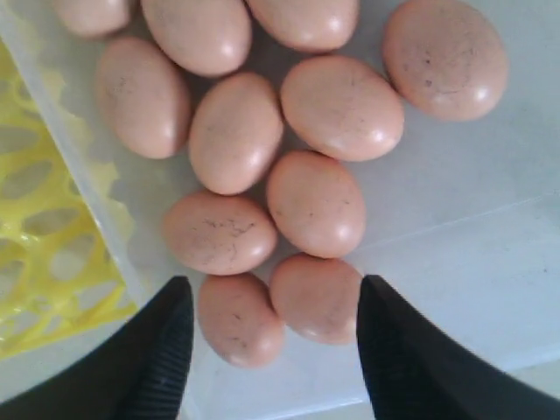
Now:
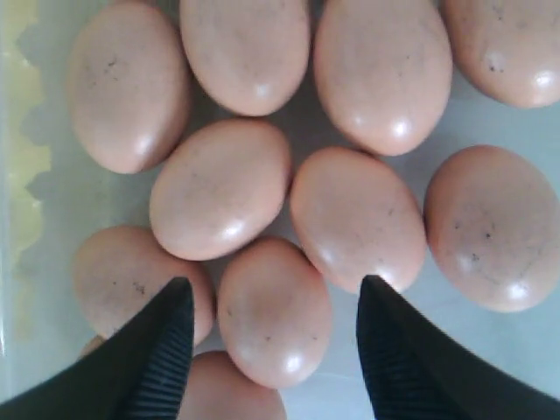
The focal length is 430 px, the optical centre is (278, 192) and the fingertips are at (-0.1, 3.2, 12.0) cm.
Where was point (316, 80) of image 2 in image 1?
[258, 20]
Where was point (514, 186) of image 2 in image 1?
[433, 16]
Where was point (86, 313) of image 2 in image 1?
[184, 259]
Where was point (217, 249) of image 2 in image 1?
[251, 175]
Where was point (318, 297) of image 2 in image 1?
[336, 174]
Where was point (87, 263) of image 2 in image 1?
[172, 226]
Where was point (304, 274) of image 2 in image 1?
[321, 164]
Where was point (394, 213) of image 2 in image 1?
[356, 83]
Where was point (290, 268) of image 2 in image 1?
[308, 163]
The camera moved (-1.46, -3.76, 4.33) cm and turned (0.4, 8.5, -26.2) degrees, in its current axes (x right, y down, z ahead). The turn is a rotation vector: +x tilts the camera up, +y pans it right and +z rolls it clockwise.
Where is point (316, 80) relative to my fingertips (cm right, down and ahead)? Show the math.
Match in image 1: (258, 20)
Lens distortion: small
With the camera's turn undone = (258, 20) rotated by (-0.4, -8.5, 26.2) degrees = (274, 17)
Shift in y = 17 − 80 = -63 px
Pixels from centre = 17 − 192 = -175 px
Depth = (focal length × move down − pixels from centre × move ahead) ÷ shift = (430 × (-3.76) − (-175) × 4.33) ÷ (-63) = (-1616.8 − (-757.75)) ÷ (-63) = -859.05 ÷ (-63) = 13.6 cm
Right of the camera = (x − centre x) × depth ÷ focal length = (316 − 278) × 13.6 ÷ 430 = 1.2 cm
Down from the camera = (y − centre y) × depth ÷ focal length = (80 − 192) × 13.6 ÷ 430 = -3.5 cm
Offset = (right, down, depth) − fingertips = (1.2, -3.5, 13.6) − (-0.1, 3.2, 12.0) = (1.3, -6.7, 1.6) cm
Between the fingers? no
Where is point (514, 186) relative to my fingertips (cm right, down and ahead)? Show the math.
Match in image 1: (433, 16)
Lens distortion: small
With the camera's turn undone = (433, 16) rotated by (-0.4, -8.5, 26.2) degrees = (423, 96)
Shift in x = 423 − 514 = -91 px
Pixels from centre = 423 − 278 = 145 px
Depth = (focal length × move right − pixels from centre × move ahead) ÷ shift = (430 × (-1.46) − 145 × 4.33) ÷ (-91) = (-627.8 − 627.85) ÷ (-91) = -1255.65 ÷ (-91) = 13.8 cm
Right of the camera = (x − centre x) × depth ÷ focal length = (514 − 278) × 13.8 ÷ 430 = 7.6 cm
Down from the camera = (y − centre y) × depth ÷ focal length = (186 − 192) × 13.8 ÷ 430 = -0.2 cm
Offset = (right, down, depth) − fingertips = (7.6, -0.2, 13.8) − (-0.1, 3.2, 12.0) = (7.7, -3.4, 1.8) cm
Between the fingers? no
